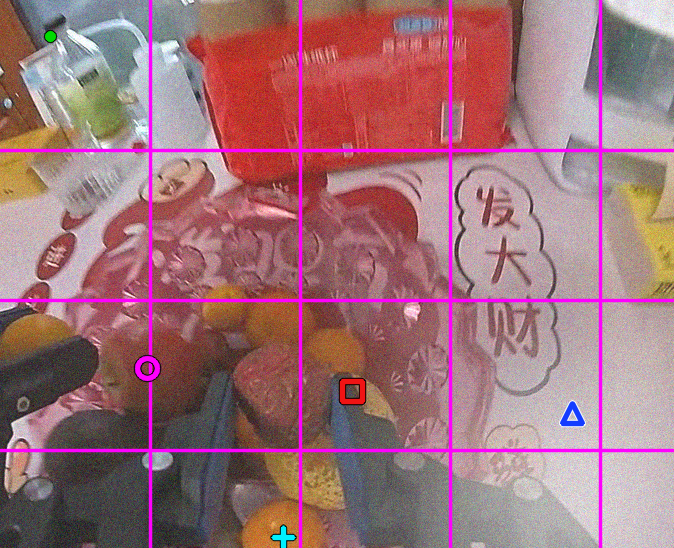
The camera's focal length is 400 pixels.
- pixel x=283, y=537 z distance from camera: 6.0 inches
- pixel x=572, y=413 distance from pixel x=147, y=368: 10.9 inches
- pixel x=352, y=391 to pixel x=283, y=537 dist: 3.9 inches
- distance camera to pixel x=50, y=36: 12.5 inches
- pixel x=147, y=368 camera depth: 7.8 inches
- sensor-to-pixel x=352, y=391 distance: 4.4 inches
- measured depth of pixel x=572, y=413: 9.1 inches
